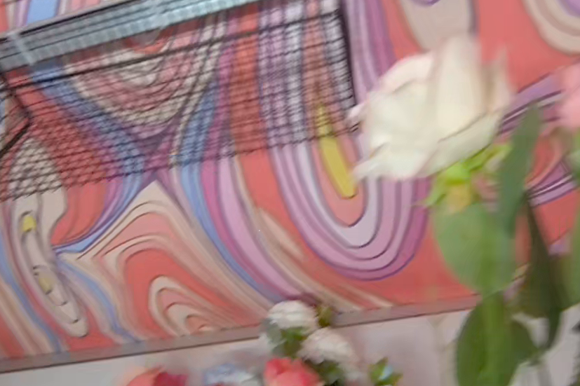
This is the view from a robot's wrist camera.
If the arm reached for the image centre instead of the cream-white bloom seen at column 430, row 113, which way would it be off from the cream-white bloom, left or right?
left

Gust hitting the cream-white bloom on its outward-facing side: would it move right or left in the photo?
left

